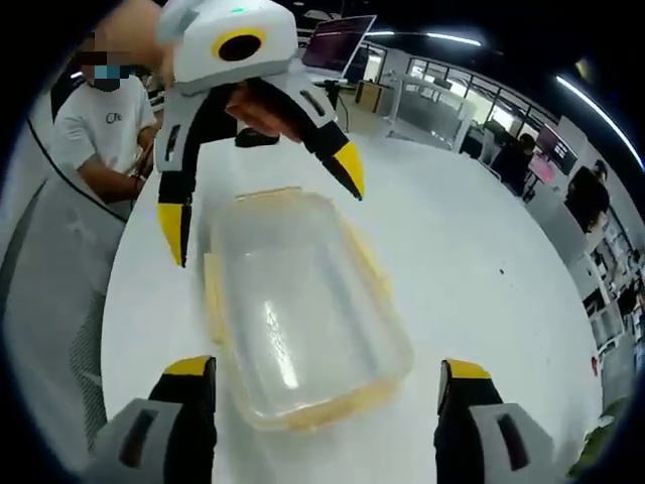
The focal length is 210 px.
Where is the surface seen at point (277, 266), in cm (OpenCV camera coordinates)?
(-4.9, 1.2, 22.5)

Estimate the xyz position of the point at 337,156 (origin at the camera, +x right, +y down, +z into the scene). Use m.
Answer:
(0.010, -0.074, 0.146)

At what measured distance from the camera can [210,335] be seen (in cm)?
16.7

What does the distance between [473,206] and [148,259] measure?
2.037 feet

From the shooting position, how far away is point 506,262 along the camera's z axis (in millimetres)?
302

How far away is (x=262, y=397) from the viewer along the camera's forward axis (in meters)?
0.143

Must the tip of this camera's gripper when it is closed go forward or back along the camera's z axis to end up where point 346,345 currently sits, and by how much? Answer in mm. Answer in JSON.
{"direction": "forward", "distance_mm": 56}

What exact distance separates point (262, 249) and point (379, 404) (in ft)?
0.660

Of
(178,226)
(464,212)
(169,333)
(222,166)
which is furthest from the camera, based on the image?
(464,212)

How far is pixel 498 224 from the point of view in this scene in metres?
0.385

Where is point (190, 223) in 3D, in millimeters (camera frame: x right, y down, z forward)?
(-179, -44, 245)

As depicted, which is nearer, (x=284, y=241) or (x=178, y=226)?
(x=178, y=226)

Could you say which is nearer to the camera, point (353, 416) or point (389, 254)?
point (353, 416)

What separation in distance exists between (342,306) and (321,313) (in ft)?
0.073

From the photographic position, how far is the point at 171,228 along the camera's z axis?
0.126 metres

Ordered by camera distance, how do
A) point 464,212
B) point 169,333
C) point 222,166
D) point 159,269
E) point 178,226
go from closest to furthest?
1. point 178,226
2. point 169,333
3. point 159,269
4. point 222,166
5. point 464,212

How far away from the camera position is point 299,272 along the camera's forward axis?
0.225 meters

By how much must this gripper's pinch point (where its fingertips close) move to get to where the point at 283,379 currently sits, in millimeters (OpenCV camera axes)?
(-45, 50, 28)

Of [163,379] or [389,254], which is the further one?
[389,254]

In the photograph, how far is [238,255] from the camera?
22.3cm

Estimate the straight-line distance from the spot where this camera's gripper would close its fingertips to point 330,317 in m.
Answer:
0.072

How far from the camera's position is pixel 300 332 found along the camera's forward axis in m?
0.185

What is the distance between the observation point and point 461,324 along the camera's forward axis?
211mm

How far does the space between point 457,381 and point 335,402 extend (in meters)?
0.118

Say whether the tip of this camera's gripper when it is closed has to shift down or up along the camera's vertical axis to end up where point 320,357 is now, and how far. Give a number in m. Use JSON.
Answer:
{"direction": "down", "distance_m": 0.035}

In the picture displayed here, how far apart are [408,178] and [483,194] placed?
11.64 inches

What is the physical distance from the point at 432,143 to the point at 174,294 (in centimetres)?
123.4
